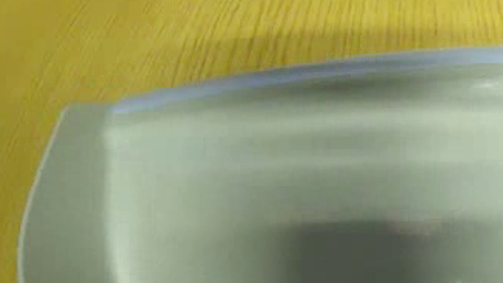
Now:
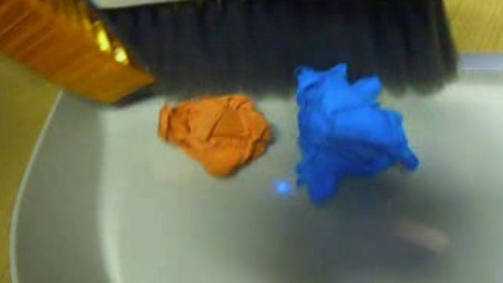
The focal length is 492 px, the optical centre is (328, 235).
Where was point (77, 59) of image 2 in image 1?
moved
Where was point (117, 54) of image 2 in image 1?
moved
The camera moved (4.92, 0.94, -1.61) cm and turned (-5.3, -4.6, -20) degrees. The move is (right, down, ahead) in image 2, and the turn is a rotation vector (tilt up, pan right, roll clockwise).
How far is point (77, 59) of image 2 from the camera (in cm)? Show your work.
Same point in image 1: it moved, so can't triangulate
Depth by eye: about 14.4 cm
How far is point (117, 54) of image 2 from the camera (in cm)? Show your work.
Same point in image 1: it moved, so can't triangulate
Depth by eye: about 15.0 cm
